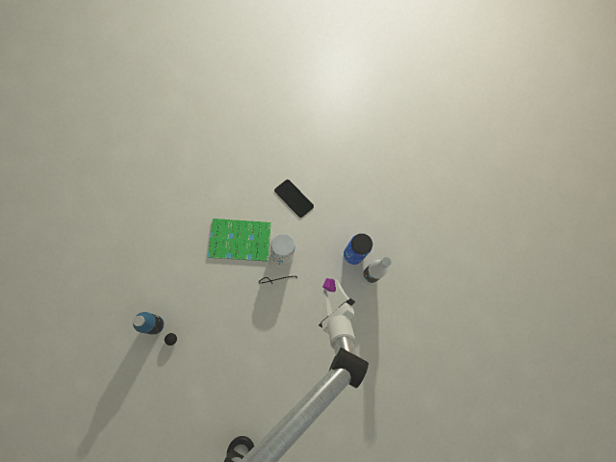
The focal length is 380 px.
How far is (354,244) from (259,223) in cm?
37.2

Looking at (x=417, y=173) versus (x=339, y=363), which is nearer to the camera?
(x=339, y=363)

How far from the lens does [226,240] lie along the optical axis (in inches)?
53.85

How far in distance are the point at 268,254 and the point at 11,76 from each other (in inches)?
50.33

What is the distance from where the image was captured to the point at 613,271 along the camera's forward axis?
57.90 inches

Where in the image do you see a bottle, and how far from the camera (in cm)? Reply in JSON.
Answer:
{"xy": [375, 270], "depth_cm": 122.5}

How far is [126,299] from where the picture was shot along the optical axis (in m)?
1.285

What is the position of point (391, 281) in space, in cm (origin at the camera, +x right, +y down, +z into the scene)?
(30.6, 18.6, 138.4)

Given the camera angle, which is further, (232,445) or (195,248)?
(195,248)

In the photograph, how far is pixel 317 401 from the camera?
77.3cm

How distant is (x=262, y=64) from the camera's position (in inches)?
64.68

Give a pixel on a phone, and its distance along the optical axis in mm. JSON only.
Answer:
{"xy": [294, 198], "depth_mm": 1446}

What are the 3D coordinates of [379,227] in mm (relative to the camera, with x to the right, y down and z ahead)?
(275, -13, 1447)

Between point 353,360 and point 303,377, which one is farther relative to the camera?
point 303,377

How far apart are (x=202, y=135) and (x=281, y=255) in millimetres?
626

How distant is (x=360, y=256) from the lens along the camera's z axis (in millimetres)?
1274

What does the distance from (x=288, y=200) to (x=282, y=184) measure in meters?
0.072

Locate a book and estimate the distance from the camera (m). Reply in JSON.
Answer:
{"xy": [240, 240], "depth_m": 1.372}

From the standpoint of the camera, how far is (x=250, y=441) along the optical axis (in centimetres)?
116.0

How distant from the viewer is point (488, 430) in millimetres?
1251
